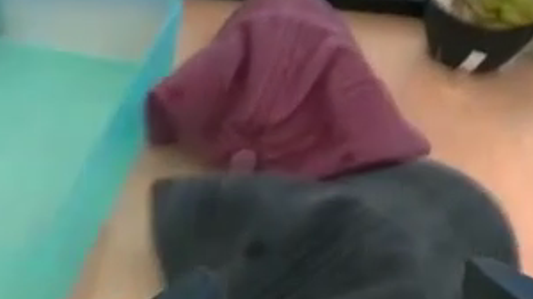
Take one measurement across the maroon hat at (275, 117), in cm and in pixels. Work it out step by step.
Physical span ≈ 13.0 cm
Edges: (209, 163), (363, 58)
Apparent span = √((363 - 209)² + (163 - 58)²) = 186 px
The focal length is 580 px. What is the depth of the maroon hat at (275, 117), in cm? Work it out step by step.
Distance = focal length · physical span / apparent span = 580 · 13.0 / 186 = 40.5 cm
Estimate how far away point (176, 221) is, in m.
0.309
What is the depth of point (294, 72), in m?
0.392
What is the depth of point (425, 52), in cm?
52.6
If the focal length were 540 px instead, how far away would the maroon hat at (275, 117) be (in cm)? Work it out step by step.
Distance = focal length · physical span / apparent span = 540 · 13.0 / 186 = 37.7 cm
